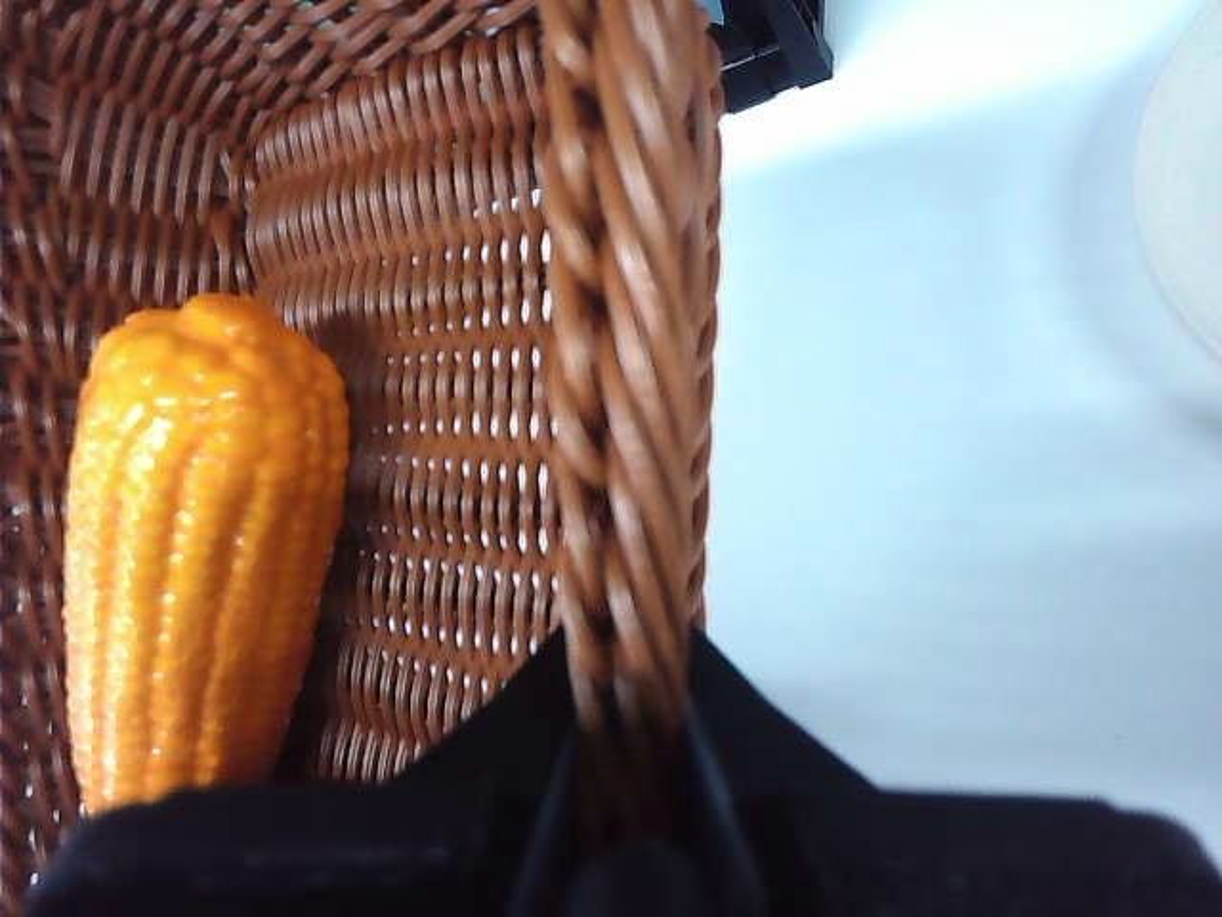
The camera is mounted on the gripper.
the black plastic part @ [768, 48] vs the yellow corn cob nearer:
the yellow corn cob
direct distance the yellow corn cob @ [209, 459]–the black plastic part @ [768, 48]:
31.9 centimetres
